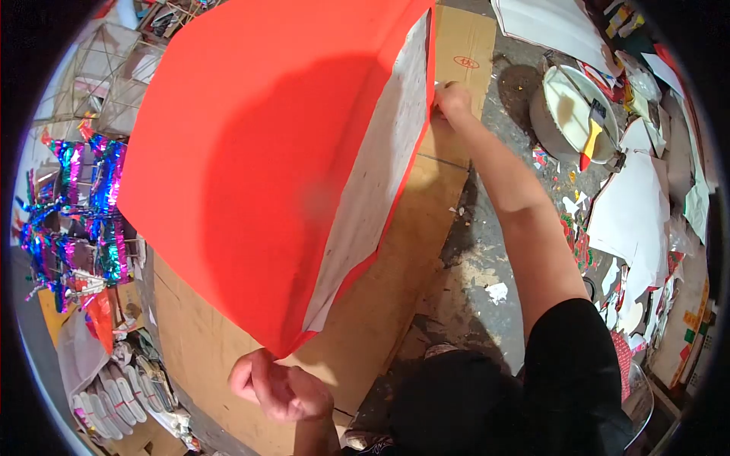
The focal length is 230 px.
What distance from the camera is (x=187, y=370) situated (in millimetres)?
793

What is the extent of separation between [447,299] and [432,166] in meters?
0.28

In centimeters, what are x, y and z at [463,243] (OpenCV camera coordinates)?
(19.4, -0.6, 44.7)

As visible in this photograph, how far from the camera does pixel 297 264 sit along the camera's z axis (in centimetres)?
13.5

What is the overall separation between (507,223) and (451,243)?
195mm

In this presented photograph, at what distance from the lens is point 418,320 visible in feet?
1.59

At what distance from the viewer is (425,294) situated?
47.5cm

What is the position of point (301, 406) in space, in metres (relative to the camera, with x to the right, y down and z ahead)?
(-0.065, 0.156, 0.183)

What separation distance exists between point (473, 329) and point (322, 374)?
0.40 m

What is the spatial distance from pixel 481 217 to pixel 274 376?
44.0 centimetres

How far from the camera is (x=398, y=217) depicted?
471 mm

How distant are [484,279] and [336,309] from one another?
33.3cm

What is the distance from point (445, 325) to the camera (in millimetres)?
470

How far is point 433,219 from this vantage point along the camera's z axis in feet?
1.49

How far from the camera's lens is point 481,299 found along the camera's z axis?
0.45 metres

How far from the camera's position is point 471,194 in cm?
43.2

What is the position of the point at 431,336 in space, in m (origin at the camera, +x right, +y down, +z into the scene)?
(0.141, 0.200, 0.481)

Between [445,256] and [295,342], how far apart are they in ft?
1.21
